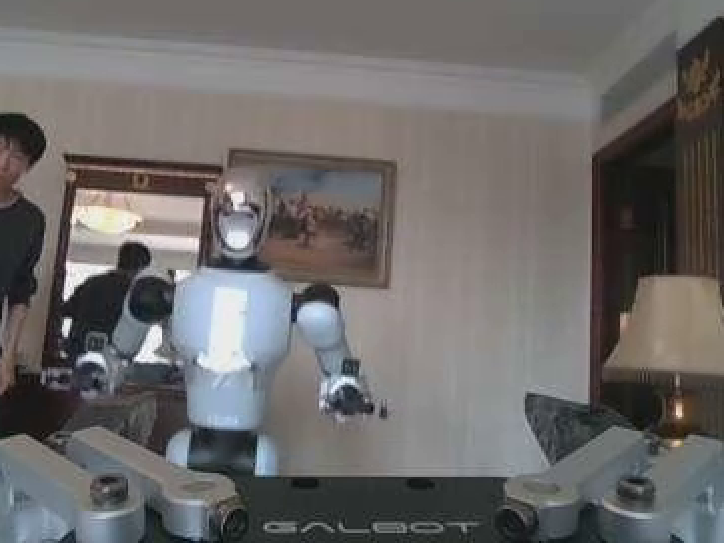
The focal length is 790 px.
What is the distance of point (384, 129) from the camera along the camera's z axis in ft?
12.626

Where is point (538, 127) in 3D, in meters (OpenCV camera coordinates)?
(0.870, -0.719, 3.928)

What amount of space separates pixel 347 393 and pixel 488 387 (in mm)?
2126

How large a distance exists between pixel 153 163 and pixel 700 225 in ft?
7.661

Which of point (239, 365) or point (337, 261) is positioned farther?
point (337, 261)

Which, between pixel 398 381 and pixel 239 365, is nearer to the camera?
pixel 239 365

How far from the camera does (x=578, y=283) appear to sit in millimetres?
3837

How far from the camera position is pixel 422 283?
376.5cm

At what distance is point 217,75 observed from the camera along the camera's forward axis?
379.8cm

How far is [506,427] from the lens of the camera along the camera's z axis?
146.06 inches

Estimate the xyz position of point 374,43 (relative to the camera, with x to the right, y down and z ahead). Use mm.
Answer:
(56, -1080, 3668)

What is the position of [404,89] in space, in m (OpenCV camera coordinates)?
(0.207, -0.908, 3.885)

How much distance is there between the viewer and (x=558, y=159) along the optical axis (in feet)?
12.840

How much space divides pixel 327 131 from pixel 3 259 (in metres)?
1.896

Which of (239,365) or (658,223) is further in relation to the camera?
(658,223)

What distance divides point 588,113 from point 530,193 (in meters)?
0.518

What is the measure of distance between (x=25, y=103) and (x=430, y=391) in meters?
2.395

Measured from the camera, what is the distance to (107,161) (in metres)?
3.597

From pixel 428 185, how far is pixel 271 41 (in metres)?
1.024

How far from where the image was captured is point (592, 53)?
3.691 metres

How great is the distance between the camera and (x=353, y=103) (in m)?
3.850
